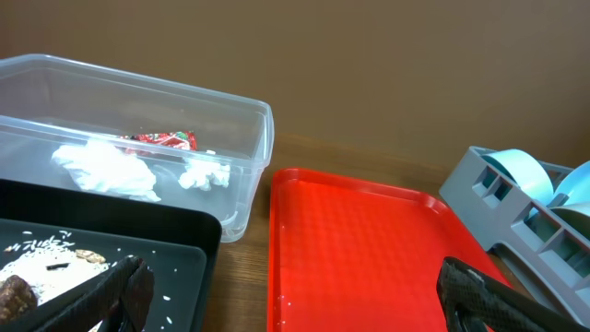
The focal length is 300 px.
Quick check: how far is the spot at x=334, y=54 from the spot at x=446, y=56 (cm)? It comes to 21.8 cm.
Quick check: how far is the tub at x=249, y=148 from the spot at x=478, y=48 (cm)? It comes to 47.6 cm.
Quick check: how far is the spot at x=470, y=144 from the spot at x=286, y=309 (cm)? It comes to 59.2 cm.
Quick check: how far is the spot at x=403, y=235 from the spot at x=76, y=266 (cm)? It comes to 37.6 cm.
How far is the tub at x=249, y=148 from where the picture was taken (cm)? About 46.8 cm.
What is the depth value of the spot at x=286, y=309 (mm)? 276 mm or so.
